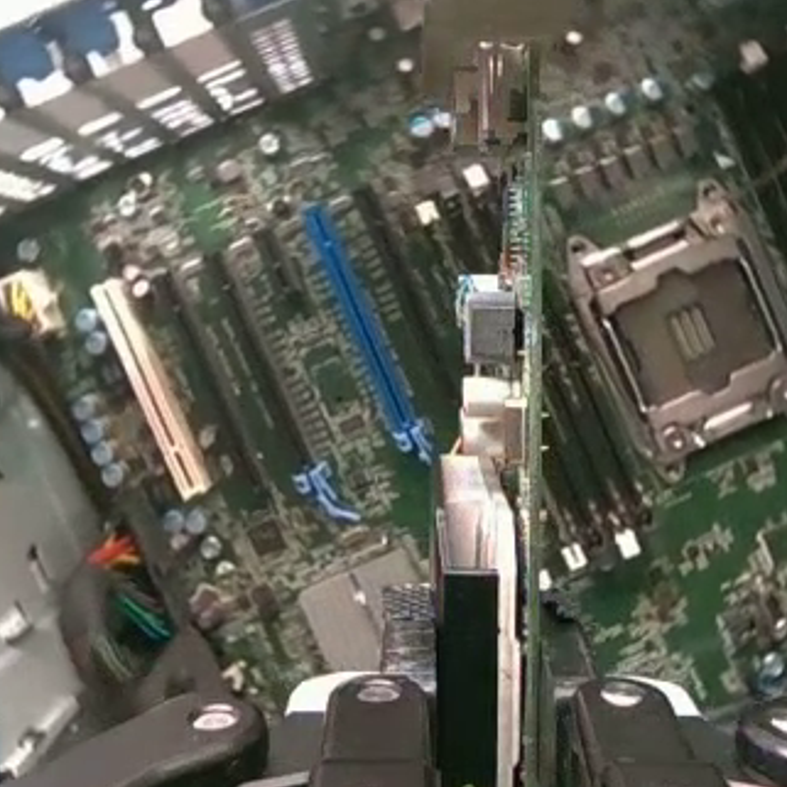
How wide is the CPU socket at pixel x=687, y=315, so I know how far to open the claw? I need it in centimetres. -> 7.7cm
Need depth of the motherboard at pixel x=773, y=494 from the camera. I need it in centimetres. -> Close to 37.7cm.
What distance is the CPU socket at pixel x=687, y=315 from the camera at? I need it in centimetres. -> It's roughly 37.4cm from the lens.
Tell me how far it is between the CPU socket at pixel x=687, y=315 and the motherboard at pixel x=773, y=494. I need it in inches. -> About 3.1in.
